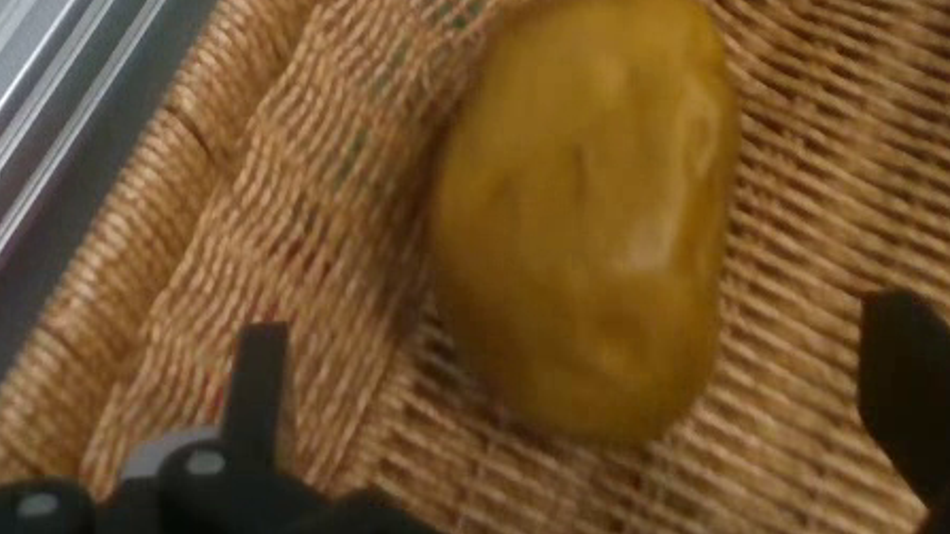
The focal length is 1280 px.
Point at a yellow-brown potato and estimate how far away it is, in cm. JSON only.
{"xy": [587, 211], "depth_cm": 24.1}
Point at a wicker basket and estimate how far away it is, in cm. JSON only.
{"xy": [294, 113], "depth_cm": 26.6}
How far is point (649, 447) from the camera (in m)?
0.265
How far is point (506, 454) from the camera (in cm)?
26.9
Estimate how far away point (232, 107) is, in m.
0.249
